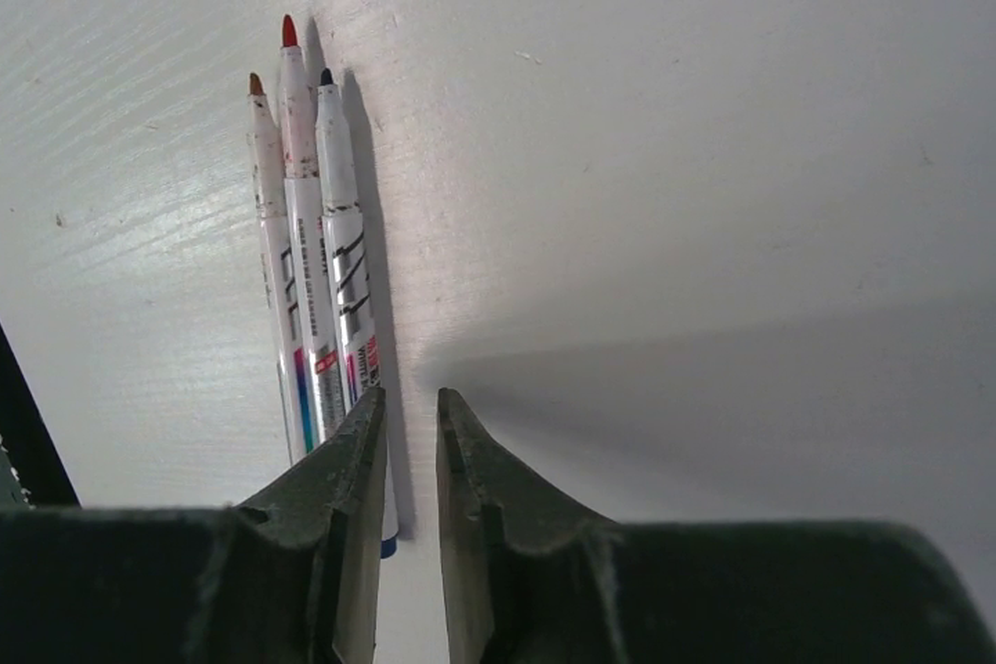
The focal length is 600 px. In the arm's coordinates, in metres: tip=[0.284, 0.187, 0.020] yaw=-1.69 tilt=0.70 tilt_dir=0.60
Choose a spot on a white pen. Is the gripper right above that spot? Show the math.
White pen: at (334, 144)
Where the gripper would land: (426, 388)
Error right in the picture ≈ -0.020 m
Error up in the picture ≈ 0.060 m
Picture right, in the arm's axes = (cos(yaw), sin(yaw)) = (cos(-1.69), sin(-1.69)) = (-0.119, -0.993)
Picture up, in the arm's axes = (-sin(yaw), cos(yaw)) = (0.993, -0.119)
Move = error right × picture right + error up × picture up = -0.020 × (-0.119, -0.993) + 0.060 × (0.993, -0.119) = (0.062, 0.013) m
New position = tip + move = (0.284, 0.187) + (0.062, 0.013) = (0.346, 0.200) m
Length of the move = √(0.062² + 0.013²) = 0.063 m
Lined up (within 0.02 m)? 0.063 ≥ 0.02, so no
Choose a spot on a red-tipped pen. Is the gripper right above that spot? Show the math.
Red-tipped pen: at (289, 26)
Where the gripper would land: (426, 388)
Error right in the picture ≈ -0.034 m
Error up in the picture ≈ 0.086 m
Picture right, in the arm's axes = (cos(yaw), sin(yaw)) = (cos(-1.69), sin(-1.69)) = (-0.119, -0.993)
Picture up, in the arm's axes = (-sin(yaw), cos(yaw)) = (0.993, -0.119)
Move = error right × picture right + error up × picture up = -0.034 × (-0.119, -0.993) + 0.086 × (0.993, -0.119) = (0.089, 0.024) m
New position = tip + move = (0.284, 0.187) + (0.089, 0.024) = (0.373, 0.211) m
Length of the move = √(0.089² + 0.024²) = 0.092 m
Lined up (within 0.02 m)? 0.092 ≥ 0.02, so no
